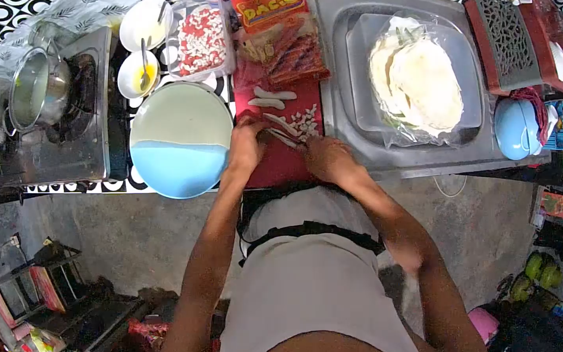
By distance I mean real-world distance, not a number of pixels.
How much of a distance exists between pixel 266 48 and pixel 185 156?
0.292m

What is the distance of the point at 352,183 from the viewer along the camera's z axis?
1.225ft

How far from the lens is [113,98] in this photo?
0.480 metres

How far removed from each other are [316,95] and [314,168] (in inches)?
6.81

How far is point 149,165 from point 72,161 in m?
0.209

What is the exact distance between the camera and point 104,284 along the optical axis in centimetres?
137.8

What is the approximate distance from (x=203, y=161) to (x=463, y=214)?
165.8 centimetres

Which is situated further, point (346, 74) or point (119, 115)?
point (346, 74)

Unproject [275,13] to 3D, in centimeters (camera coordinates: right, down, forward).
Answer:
(-0.1, -31.2, 39.2)

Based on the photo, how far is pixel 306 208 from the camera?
42.8cm

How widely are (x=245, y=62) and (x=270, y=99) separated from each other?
0.097m

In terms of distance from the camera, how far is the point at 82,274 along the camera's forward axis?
51.03 inches

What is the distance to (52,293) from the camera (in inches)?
37.81

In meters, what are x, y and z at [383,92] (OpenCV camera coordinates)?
(0.210, -0.164, 0.438)

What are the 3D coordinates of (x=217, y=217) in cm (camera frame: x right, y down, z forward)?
(-10.7, 7.0, 39.2)

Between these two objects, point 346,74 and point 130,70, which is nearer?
point 130,70

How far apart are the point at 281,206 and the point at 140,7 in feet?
1.964

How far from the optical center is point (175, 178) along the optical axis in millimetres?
515

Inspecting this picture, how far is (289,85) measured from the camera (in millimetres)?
484

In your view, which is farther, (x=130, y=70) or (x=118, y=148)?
(x=118, y=148)

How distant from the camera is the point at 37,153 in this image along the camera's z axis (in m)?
0.407
